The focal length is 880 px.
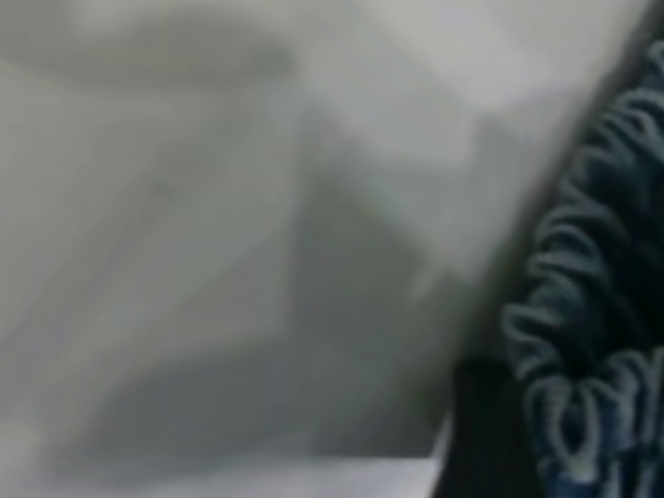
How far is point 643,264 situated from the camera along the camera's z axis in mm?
142

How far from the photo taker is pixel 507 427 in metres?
0.10

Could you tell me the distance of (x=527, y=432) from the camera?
0.10 meters

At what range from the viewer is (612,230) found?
0.14m
